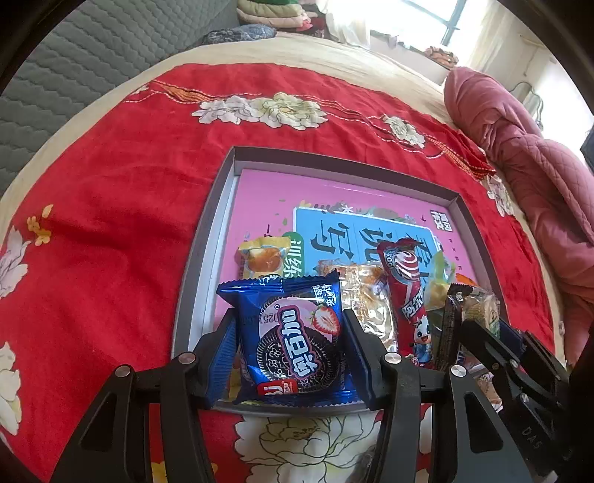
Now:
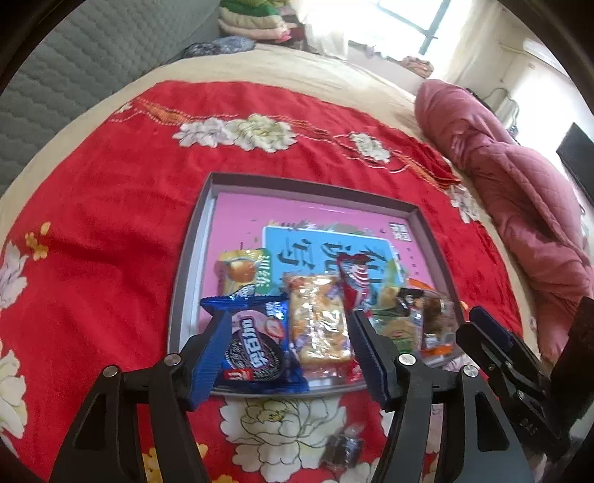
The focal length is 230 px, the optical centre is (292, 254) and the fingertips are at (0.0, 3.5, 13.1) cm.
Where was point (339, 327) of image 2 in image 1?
[386, 329]
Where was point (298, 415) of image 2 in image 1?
[329, 433]
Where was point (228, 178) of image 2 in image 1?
[253, 154]
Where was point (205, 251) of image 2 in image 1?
[224, 235]
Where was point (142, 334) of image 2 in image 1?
[145, 332]
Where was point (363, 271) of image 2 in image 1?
[411, 259]
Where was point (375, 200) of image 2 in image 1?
[416, 185]
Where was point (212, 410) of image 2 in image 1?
[225, 427]
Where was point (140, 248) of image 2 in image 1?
[149, 231]
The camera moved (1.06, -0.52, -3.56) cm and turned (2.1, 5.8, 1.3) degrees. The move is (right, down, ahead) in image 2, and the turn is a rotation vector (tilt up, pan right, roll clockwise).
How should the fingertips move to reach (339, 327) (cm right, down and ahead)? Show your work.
Same point in image 1: (386, 329)
Lens distortion: too large to triangulate
Estimated depth ≈ 17.5 cm
Right of the camera ≈ 3.8 cm
Down from the camera ≈ 5.8 cm
From the fingertips = (right, down, depth) - fingertips = (3.8, 5.8, 17.5) - (0.0, 3.5, 13.1) = (3.8, 2.3, 4.4) cm
Between the fingers? no
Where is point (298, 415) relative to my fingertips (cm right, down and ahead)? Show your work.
Same point in image 1: (329, 433)
Lens distortion: too large to triangulate
Estimated depth ≈ 15.4 cm
Right of the camera ≈ 0.5 cm
Down from the camera ≈ 13.1 cm
From the fingertips = (right, down, depth) - fingertips = (0.5, 13.1, 15.4) - (0.0, 3.5, 13.1) = (0.5, 9.6, 2.3) cm
Between the fingers? no
